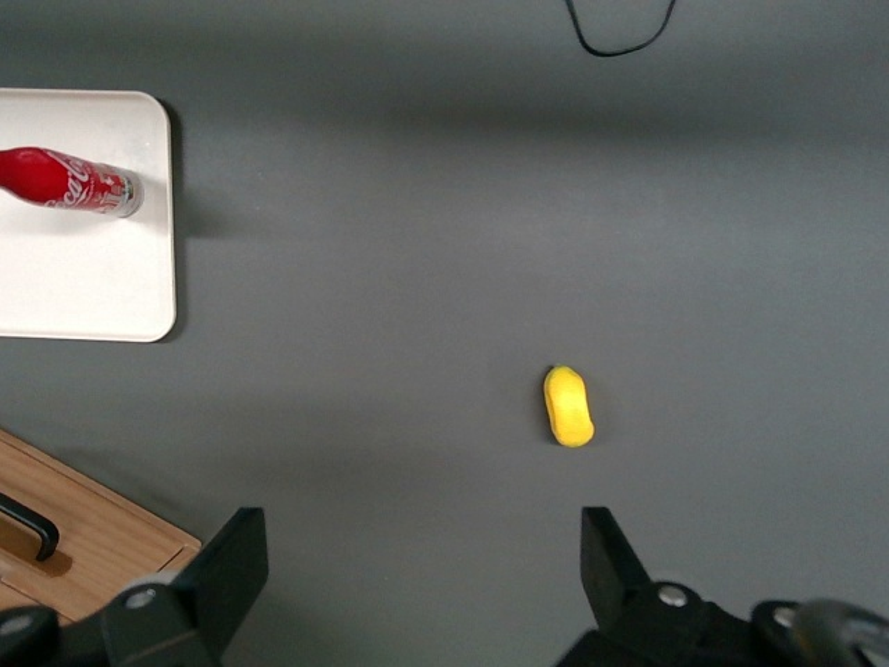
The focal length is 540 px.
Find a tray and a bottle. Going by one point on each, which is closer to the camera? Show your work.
Tray: pixel (99, 278), depth ≈ 59.6 cm
Bottle: pixel (65, 181), depth ≈ 47.6 cm
Depths: 47.6 < 59.6
Closer: bottle
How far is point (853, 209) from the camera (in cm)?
55.6
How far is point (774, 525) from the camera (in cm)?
60.3
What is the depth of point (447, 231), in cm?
57.5
